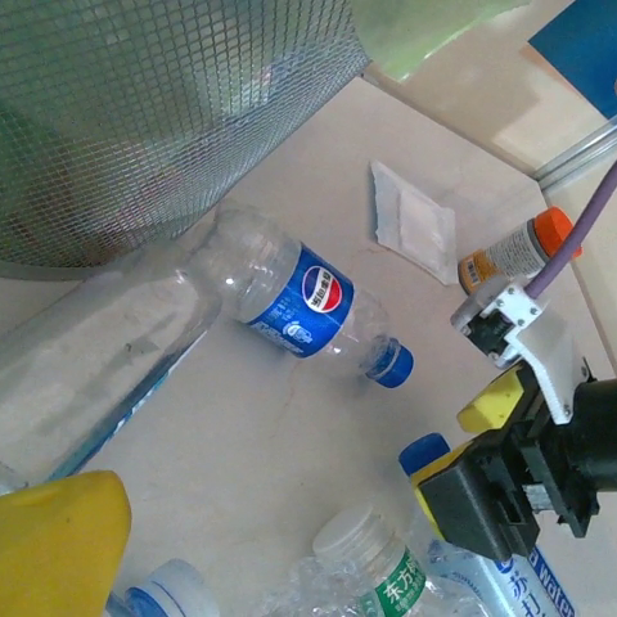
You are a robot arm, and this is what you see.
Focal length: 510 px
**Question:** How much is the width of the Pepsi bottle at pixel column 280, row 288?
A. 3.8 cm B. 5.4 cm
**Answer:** B

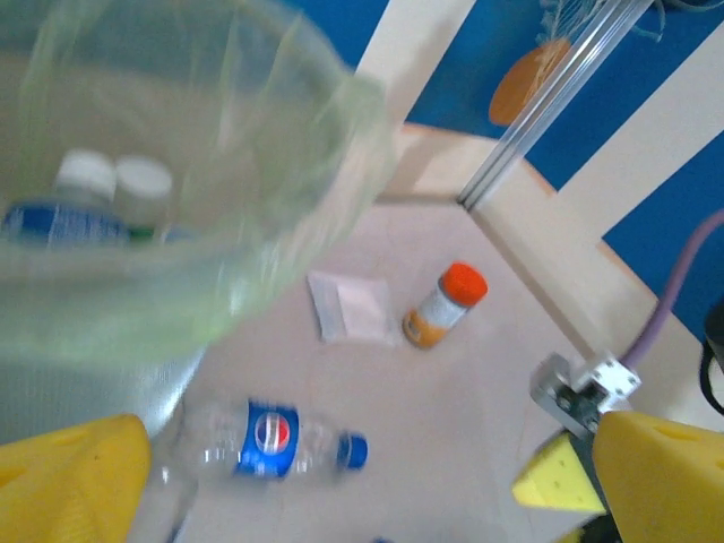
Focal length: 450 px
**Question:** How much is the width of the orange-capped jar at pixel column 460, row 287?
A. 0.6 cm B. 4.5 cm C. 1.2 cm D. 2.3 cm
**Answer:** B

